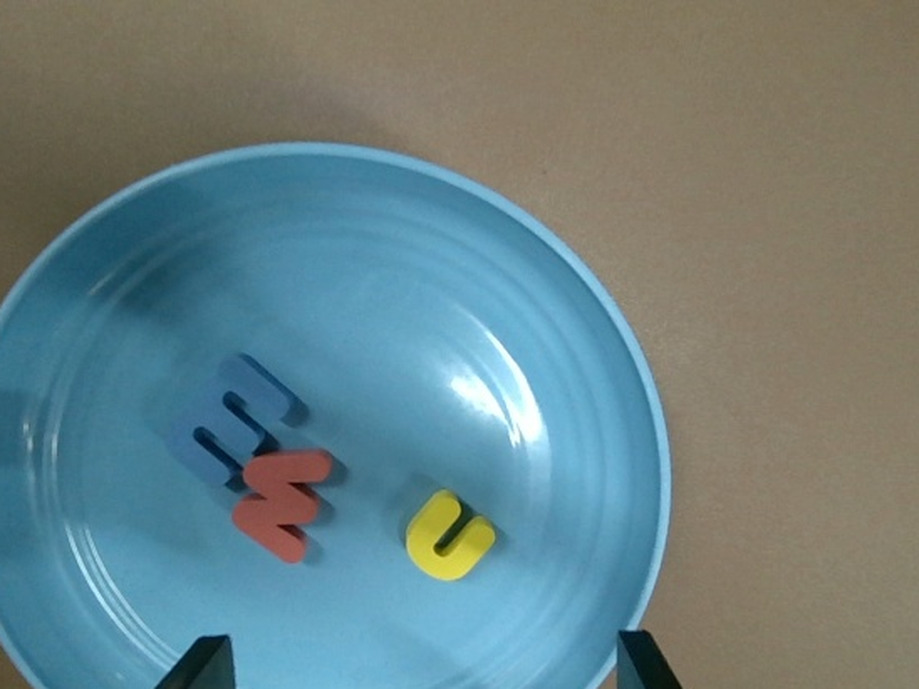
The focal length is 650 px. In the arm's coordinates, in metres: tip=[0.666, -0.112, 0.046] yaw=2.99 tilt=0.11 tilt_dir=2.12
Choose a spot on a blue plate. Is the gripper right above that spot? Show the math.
Blue plate: pixel (582, 336)
Where the gripper would land: (425, 576)
Error right in the image ≈ 0.047 m
Error up in the image ≈ 0.073 m
Image right, in the arm's axes = (cos(yaw), sin(yaw)) = (cos(2.99), sin(2.99)) = (-0.989, 0.151)
Image up, in the arm's axes = (-sin(yaw), cos(yaw)) = (-0.151, -0.989)
Move = error right * image right + error up * image up = 0.047 * (-0.989, 0.151) + 0.073 * (-0.151, -0.989) = (-0.058, -0.065) m
Target = tip + move = (0.666, -0.112) + (-0.058, -0.065) = (0.608, -0.177) m
Distance to move = sqrt((-0.058)^2 + (-0.065)^2) = 0.087 m
Lined up (within 0.02 m)? 0.087 >= 0.02, so no
